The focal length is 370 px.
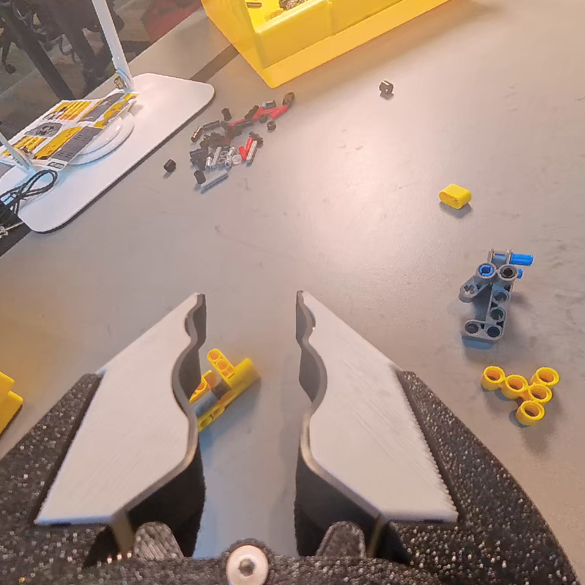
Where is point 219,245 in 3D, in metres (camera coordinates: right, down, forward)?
(-0.052, -0.030, 0.256)

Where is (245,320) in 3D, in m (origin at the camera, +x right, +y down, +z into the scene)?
(-0.029, 0.018, 0.212)

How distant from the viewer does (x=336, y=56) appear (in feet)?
1.217

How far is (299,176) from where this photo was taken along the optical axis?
280mm

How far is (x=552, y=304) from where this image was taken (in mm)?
180

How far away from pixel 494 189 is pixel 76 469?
244mm

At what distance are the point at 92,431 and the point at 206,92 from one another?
39.3cm

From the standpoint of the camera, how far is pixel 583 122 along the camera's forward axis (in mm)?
246

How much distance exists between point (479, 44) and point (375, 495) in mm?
364

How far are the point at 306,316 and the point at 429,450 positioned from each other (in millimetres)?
61

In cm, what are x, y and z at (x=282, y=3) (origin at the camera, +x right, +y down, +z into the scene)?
(-1.6, -31.3, 45.1)

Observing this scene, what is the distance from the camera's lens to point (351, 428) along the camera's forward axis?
78 millimetres

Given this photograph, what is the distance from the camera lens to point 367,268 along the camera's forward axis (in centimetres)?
21.6

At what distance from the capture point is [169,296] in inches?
9.34

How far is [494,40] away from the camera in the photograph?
321mm

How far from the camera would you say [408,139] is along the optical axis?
27.5 cm
